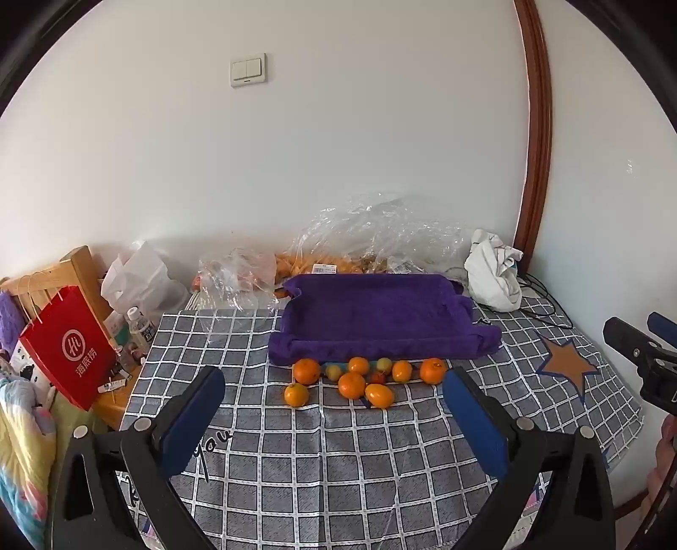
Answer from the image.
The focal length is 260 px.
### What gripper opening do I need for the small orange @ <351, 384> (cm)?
Approximately 3.9 cm.

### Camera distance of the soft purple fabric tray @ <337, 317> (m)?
The camera is 0.493 m from the soft purple fabric tray @ <337, 317>.

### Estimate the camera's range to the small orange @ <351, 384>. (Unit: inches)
13.6 in, roughly.

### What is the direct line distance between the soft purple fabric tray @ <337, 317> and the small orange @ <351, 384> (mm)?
170 mm

